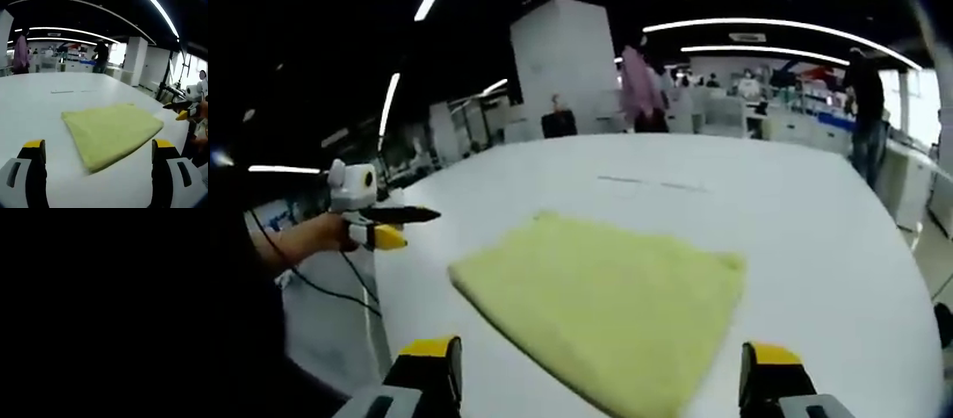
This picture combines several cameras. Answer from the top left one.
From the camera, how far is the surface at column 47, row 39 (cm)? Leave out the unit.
411.7

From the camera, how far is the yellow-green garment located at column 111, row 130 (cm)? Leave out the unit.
28.1

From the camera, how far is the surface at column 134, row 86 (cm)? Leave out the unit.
457.3

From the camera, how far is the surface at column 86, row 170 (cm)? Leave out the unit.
15.2

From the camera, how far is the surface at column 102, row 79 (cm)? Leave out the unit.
89.6

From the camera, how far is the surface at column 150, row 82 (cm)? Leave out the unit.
448.6

